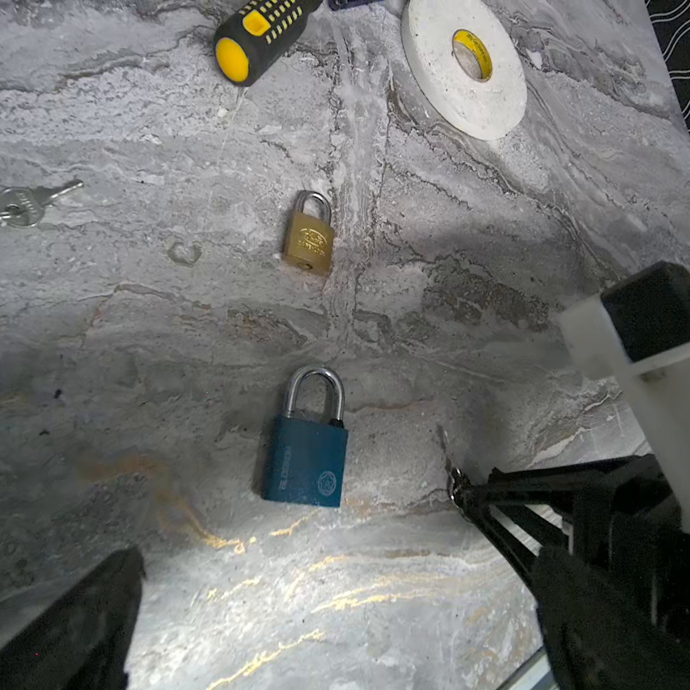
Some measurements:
Operator: If the camera panned right, would the white tape roll's distance from the centre of the view grow?
Robot: no
Operator: Between saying the white tape roll is on the photo's right and saying it is on the photo's left, which is the mistake, the second or the first?
Robot: the second
